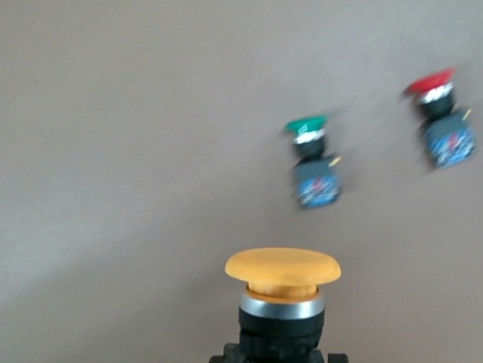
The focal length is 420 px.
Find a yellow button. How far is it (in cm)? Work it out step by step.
Location: (285, 273)
Edge pixels: (229, 274), (340, 274)
Span in pixels = 340 - 229 = 111 px
Real span ~ 3.9 cm
Distance from the camera = focal length * real span / span in pixels = 420 * 3.9 / 111 = 14.8 cm
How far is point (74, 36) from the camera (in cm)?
37.8
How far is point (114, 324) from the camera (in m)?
0.445
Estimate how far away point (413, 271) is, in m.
0.420
